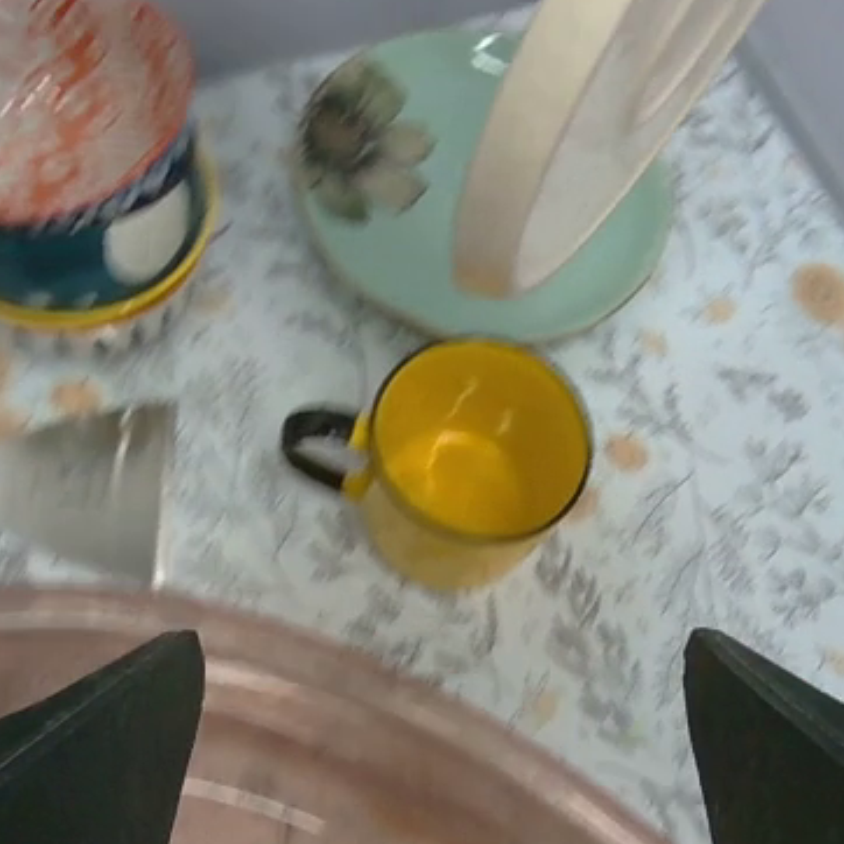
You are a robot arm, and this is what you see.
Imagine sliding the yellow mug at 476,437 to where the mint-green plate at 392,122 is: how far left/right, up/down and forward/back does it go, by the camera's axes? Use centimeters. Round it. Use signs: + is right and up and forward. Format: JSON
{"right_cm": -4, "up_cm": 18, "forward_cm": 6}
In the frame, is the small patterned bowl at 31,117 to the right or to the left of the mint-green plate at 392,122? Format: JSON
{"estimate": "left"}
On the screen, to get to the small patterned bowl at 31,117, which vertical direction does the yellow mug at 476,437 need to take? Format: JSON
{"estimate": "up"}
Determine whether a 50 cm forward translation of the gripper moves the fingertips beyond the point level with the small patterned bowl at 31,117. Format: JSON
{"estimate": true}
